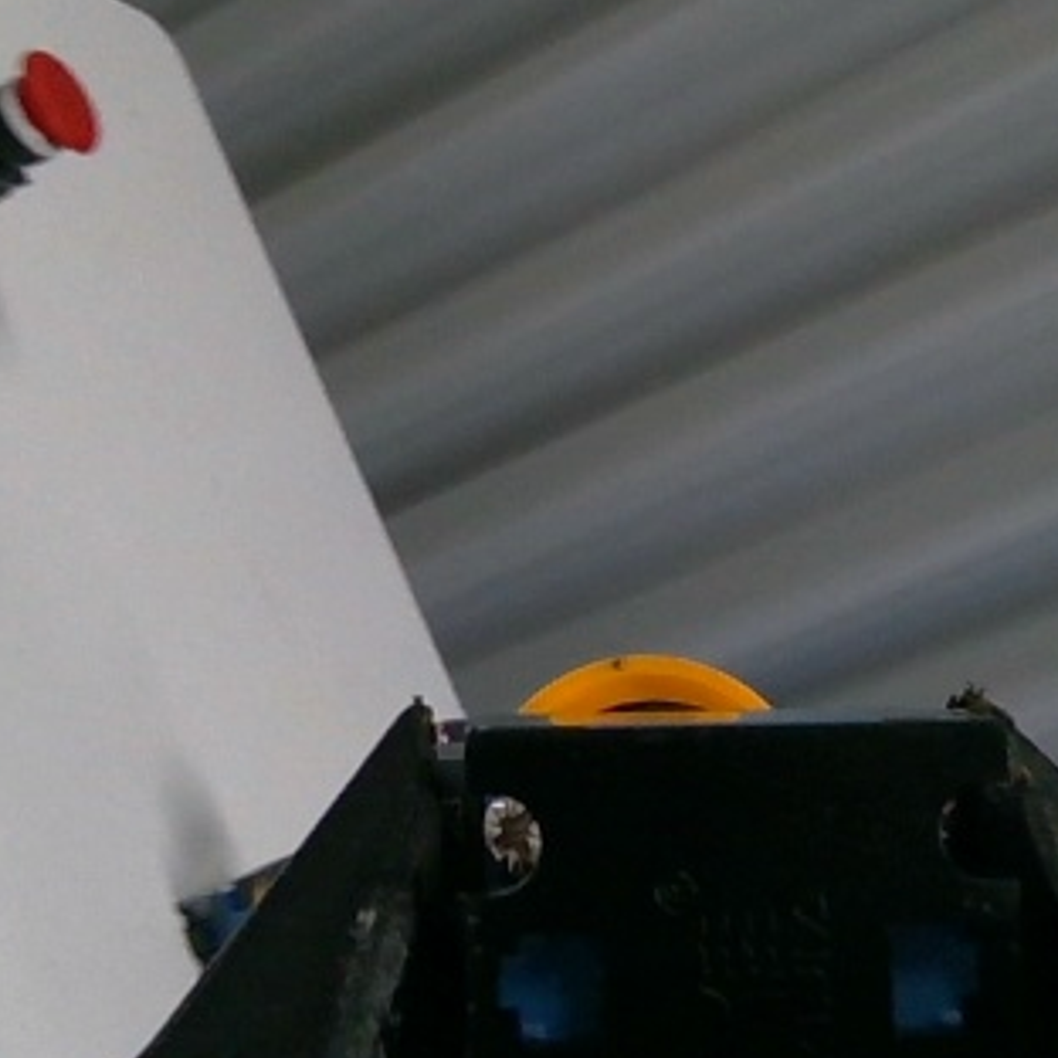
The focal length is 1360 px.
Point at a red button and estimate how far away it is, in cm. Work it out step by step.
Location: (55, 96)
Edge pixels: (25, 62), (92, 147)
Size in pixels = √((92 − 25)² + (147 − 62)²) = 108 px
Physical size ≈ 3.7 cm
Distance = focal length × physical size ÷ size in pixels = 1360 × 3.7 ÷ 108 = 46.6 cm
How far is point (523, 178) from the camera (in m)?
0.979
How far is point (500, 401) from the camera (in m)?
0.988
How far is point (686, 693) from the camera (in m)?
0.115
